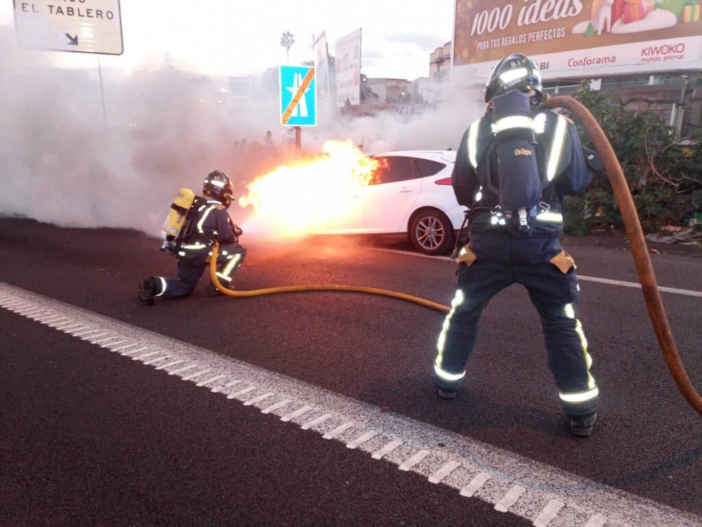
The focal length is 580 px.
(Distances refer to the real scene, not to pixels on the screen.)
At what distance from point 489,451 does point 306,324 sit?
101 inches

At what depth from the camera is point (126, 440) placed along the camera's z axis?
3.20m

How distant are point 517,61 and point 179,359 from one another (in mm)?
3202

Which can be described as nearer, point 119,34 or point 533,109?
point 533,109

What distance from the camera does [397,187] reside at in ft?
30.1

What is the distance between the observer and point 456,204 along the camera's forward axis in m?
8.35

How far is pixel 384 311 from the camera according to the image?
565 centimetres

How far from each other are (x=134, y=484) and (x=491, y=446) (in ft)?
5.98

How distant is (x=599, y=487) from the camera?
106 inches

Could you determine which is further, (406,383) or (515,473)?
(406,383)

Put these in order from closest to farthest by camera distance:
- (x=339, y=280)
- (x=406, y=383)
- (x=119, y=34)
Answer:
(x=406, y=383), (x=339, y=280), (x=119, y=34)

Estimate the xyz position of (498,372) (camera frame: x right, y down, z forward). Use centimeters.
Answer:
(104, 77, 409)

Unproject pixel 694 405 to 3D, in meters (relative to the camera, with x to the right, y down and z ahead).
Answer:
(1.86, 0.77, 3.12)

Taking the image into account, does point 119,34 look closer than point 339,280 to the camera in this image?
No

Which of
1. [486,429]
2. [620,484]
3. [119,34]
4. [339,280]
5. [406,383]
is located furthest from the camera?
[119,34]

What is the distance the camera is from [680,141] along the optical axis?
1045 cm

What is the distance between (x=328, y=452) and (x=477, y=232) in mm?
1482

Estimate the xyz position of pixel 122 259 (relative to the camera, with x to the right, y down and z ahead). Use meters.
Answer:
(-3.51, -0.06, 8.84)

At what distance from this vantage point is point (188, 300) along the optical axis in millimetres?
6301

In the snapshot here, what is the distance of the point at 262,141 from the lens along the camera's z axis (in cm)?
1447

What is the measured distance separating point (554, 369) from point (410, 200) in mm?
6003

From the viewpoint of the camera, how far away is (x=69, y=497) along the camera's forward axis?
268 cm

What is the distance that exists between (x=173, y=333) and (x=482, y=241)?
309 centimetres
